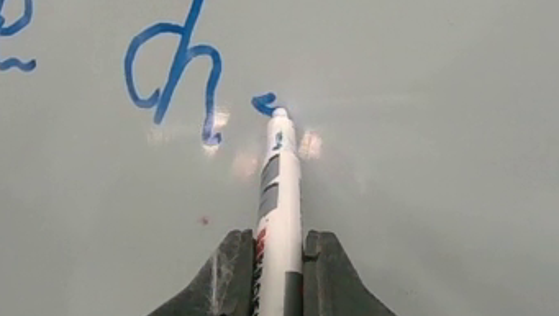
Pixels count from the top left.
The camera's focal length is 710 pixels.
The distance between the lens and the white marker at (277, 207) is 0.15 m.
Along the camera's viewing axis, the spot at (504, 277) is 0.19 m out.
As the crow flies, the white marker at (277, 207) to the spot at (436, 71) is 0.06 m.
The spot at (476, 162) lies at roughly 0.18 m from the camera.
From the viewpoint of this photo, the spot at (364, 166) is 0.20 m away.
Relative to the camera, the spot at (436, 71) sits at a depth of 0.18 m.
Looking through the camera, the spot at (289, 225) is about 0.15 m away.
